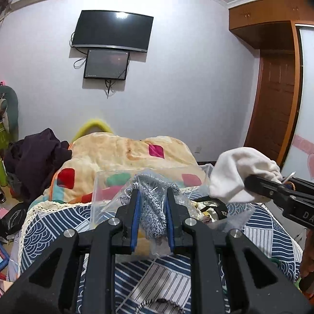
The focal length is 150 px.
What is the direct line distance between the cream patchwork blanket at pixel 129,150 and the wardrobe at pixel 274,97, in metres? 2.107 m
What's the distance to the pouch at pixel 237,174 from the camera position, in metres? 0.150 m
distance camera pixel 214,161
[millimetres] 2159 mm
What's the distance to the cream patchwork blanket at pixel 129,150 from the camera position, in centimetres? 72.0 cm
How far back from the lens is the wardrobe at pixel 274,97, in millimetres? 1478 mm
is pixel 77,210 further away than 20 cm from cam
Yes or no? yes
